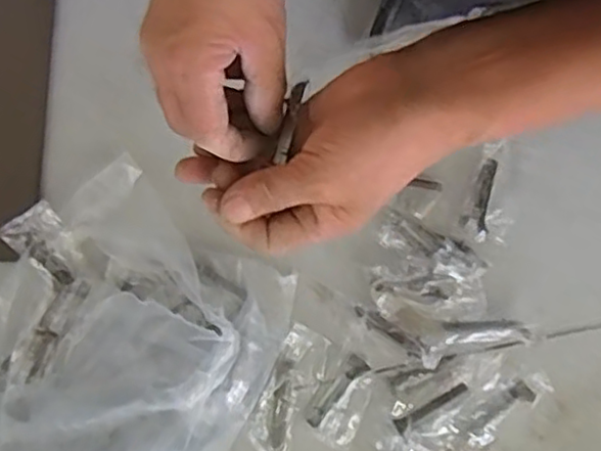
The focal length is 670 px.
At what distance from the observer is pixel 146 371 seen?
482mm

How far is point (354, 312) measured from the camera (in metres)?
0.532

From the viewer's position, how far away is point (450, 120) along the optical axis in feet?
1.051

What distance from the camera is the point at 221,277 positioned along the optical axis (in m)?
0.517

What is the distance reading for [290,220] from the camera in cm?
36.8

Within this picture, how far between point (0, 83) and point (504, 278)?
17.21 inches

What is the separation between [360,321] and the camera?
531mm

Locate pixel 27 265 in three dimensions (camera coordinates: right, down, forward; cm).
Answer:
(-20.5, 3.0, 48.3)

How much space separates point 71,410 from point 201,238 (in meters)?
0.152

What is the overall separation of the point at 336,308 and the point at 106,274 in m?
0.177

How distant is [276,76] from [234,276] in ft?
0.698

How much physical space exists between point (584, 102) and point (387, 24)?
0.244m

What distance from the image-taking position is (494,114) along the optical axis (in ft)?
1.048

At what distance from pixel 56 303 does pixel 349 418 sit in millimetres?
231

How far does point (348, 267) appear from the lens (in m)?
0.540

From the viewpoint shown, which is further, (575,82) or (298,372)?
(298,372)

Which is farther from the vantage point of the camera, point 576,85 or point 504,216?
point 504,216

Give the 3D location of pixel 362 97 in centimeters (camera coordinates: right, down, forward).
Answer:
(2.9, -6.4, 32.9)

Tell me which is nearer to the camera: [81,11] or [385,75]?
[385,75]

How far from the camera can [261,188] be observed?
353 mm

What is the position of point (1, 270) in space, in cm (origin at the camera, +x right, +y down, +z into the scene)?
(-24.3, 3.7, 52.2)
